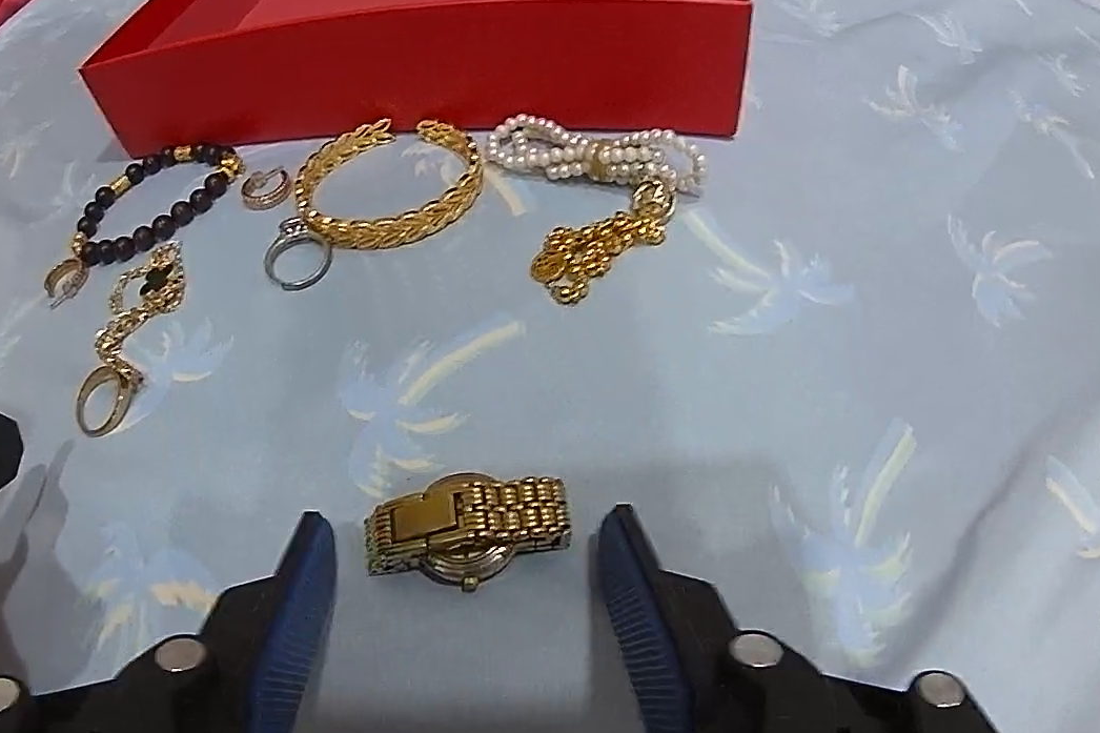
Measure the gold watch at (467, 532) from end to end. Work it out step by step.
Actual size ≈ 4.1 cm
Endpoints: (365, 532), (570, 532)
Apparent size = 570 - 365 = 205 px
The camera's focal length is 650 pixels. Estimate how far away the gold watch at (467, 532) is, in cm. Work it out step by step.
Depth = focal length * actual size / apparent size = 650 * 4.1 / 205 = 13.0 cm
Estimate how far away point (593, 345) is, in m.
0.15
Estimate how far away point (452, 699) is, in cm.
11.1
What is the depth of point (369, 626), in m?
0.12
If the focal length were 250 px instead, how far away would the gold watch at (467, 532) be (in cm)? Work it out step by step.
Depth = focal length * actual size / apparent size = 250 * 4.1 / 205 = 5.0 cm
